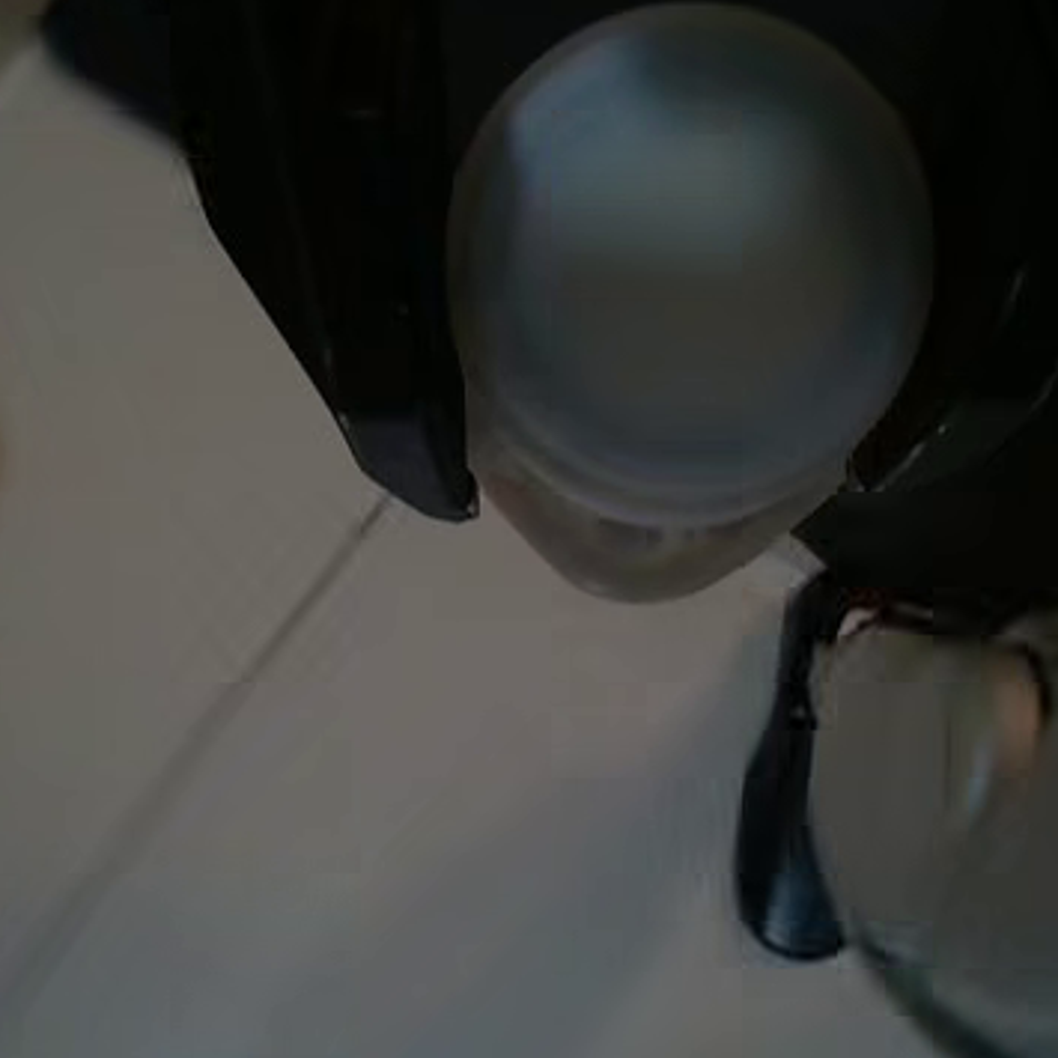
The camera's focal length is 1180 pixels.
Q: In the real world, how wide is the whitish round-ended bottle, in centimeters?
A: 3.4 centimetres
